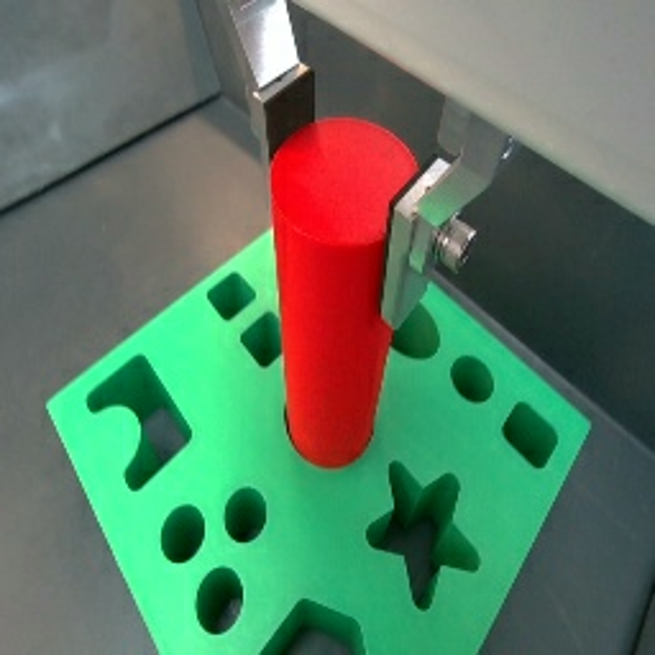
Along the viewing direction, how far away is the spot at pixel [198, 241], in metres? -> 0.367 metres
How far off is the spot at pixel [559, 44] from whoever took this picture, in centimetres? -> 6.1 centimetres
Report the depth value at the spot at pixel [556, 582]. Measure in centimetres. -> 23.8 centimetres
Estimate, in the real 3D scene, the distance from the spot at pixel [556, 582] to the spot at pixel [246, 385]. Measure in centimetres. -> 20.6 centimetres
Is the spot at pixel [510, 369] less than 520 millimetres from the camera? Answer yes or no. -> yes
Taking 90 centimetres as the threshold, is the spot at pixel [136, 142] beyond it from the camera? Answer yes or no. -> no
